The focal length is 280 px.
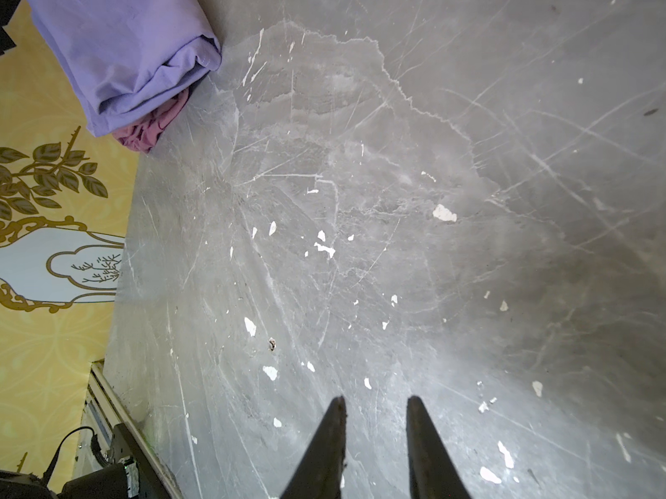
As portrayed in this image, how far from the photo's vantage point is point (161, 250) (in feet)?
1.47

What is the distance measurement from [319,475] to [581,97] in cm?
18.0

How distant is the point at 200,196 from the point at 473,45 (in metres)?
0.34

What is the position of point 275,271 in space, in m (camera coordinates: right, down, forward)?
(-0.050, 0.019, 0.263)

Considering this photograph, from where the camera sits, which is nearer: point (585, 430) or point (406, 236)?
point (585, 430)

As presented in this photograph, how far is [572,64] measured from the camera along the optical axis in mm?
128

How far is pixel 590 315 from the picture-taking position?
0.371ft

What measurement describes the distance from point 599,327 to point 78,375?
0.82 metres

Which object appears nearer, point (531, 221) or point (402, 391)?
point (531, 221)

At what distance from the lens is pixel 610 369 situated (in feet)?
0.35

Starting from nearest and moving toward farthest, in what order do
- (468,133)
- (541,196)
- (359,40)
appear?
(541,196) → (468,133) → (359,40)

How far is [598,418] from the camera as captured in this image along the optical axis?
107mm

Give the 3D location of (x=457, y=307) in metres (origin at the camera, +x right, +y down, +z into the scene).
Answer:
(0.070, 0.030, 0.152)

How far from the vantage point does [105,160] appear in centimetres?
58.9

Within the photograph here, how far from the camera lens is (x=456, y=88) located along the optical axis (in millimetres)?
168

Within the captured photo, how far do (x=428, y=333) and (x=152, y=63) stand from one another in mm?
475

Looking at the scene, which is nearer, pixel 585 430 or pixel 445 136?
pixel 585 430

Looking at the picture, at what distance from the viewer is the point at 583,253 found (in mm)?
117

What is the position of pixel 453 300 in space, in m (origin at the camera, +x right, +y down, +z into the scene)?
(0.069, 0.027, 0.154)

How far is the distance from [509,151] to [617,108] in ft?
0.15

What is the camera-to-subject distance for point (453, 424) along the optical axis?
0.15 metres

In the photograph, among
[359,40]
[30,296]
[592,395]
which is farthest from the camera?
[30,296]

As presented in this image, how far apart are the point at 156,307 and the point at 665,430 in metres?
0.51
